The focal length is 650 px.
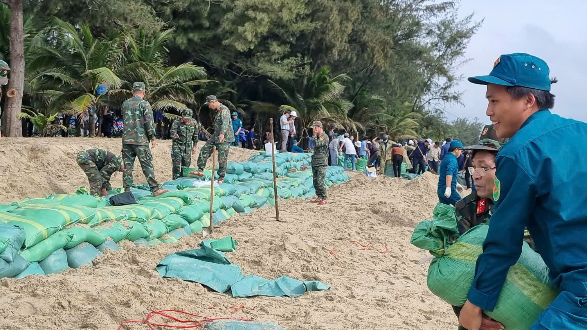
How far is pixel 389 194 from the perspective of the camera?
44.3 feet

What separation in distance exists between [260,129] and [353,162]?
6.17m

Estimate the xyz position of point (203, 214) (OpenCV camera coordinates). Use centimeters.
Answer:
(-110, 62, 815)

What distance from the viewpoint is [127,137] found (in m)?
9.04

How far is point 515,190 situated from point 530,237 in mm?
448

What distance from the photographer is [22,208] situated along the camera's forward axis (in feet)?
19.5

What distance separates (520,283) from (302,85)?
77.6 ft

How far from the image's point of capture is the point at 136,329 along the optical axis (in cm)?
418

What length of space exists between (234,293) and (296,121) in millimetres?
20098

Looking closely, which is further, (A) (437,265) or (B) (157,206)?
(B) (157,206)

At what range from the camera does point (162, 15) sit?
22.5 metres

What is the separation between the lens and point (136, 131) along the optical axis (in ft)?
29.6

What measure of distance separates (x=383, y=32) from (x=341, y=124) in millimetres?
5387

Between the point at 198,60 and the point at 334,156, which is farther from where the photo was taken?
the point at 198,60

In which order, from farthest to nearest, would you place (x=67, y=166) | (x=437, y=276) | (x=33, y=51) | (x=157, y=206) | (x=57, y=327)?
1. (x=33, y=51)
2. (x=67, y=166)
3. (x=157, y=206)
4. (x=57, y=327)
5. (x=437, y=276)

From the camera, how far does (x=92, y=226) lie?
249 inches

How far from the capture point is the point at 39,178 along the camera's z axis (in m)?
11.3

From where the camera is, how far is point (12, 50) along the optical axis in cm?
1395

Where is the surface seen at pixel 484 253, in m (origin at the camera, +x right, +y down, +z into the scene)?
(0.60, 0.28, 2.01)

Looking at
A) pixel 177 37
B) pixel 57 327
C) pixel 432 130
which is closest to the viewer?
pixel 57 327

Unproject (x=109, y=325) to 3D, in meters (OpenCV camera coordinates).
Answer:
(-1.16, 1.02, 4.20)

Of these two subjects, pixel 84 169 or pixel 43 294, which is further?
pixel 84 169

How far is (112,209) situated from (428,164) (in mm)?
17393
